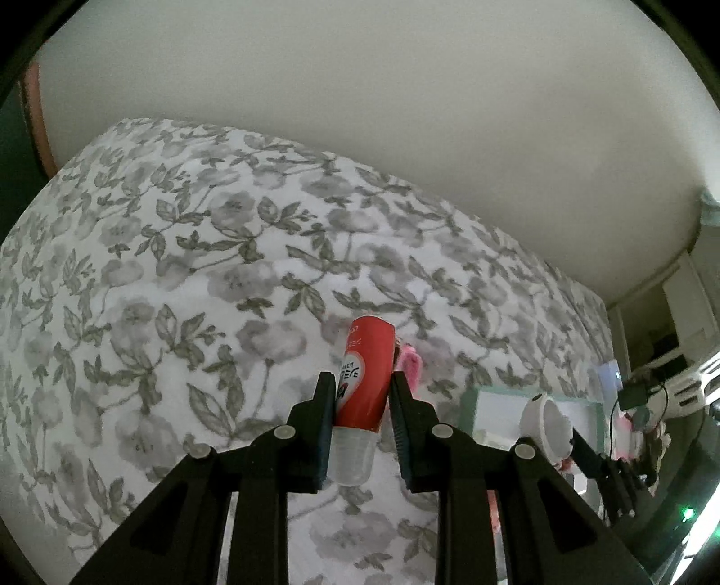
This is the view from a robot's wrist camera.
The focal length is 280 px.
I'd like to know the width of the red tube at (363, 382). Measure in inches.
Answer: Approx. 0.8 inches
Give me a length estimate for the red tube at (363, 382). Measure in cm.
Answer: Approx. 5.0 centimeters
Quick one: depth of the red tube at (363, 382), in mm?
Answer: Approx. 111 millimeters
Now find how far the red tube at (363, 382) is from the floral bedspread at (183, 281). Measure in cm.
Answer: Approx. 24.4 centimeters
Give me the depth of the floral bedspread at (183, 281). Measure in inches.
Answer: Approx. 10.0 inches
